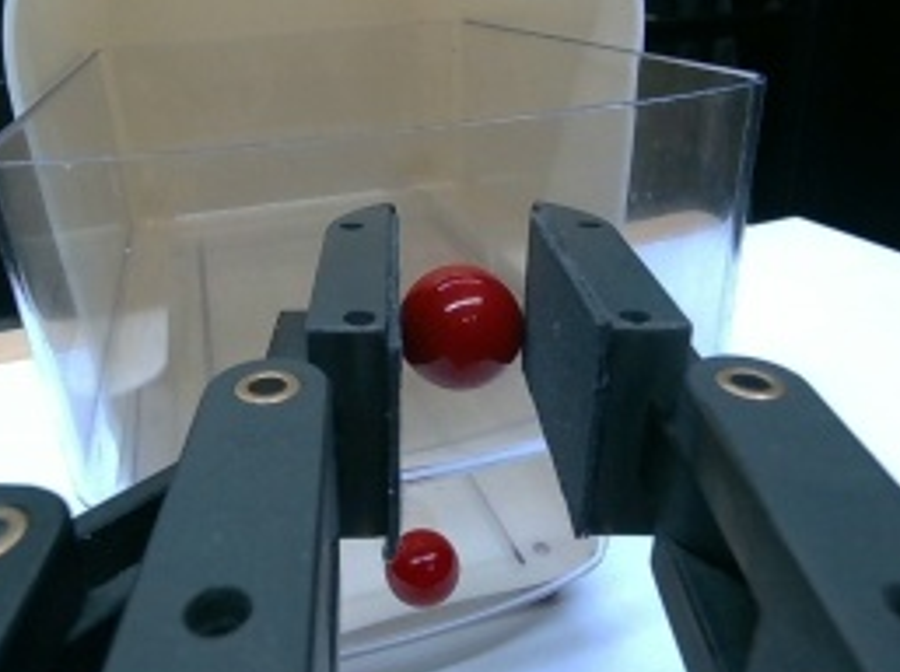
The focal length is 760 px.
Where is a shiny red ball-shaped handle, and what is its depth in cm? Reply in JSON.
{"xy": [457, 313], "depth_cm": 9.7}
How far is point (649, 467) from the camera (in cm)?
8.2
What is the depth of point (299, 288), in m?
0.095
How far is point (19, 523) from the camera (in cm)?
6.1
